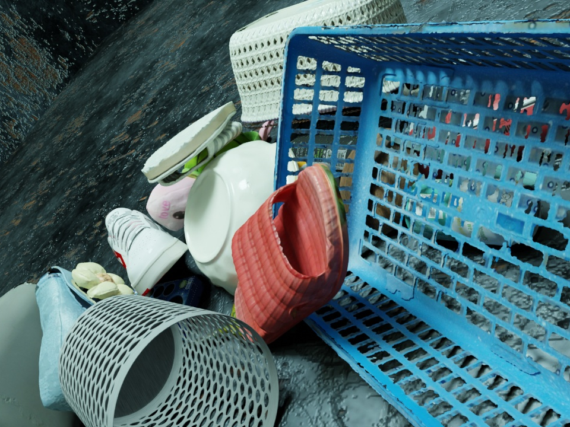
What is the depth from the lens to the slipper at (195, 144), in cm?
72.3
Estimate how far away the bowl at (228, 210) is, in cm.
63.7
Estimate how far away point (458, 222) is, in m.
0.44
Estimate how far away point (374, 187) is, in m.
0.54
